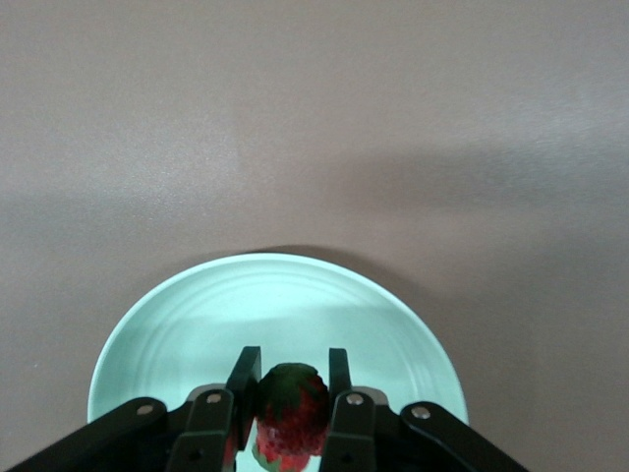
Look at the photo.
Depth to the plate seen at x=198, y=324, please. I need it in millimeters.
212 millimeters

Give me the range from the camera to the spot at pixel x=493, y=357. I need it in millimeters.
211 millimeters

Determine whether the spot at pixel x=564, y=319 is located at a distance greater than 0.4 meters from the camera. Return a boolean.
false

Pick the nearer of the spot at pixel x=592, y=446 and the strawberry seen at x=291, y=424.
the strawberry seen at x=291, y=424

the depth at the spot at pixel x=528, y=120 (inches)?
7.5 inches

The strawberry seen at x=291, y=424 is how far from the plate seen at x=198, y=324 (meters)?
0.102 meters

